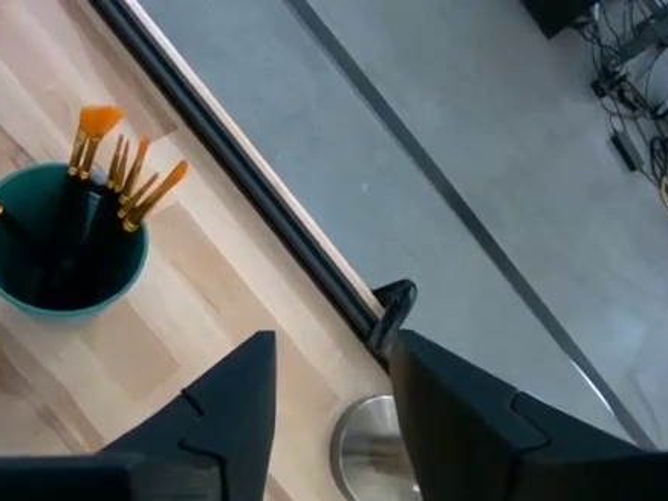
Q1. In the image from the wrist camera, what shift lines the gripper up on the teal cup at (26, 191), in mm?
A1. left: 160 millimetres; up: 1 millimetre

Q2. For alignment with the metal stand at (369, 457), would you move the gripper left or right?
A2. right

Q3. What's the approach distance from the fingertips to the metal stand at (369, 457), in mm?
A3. about 236 millimetres

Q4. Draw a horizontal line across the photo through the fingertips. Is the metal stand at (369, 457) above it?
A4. no

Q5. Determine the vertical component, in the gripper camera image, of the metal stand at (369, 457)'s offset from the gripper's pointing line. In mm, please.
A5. down: 234 millimetres

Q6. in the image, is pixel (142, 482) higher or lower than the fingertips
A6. lower

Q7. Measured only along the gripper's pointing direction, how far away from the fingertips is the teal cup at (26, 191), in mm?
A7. about 175 millimetres

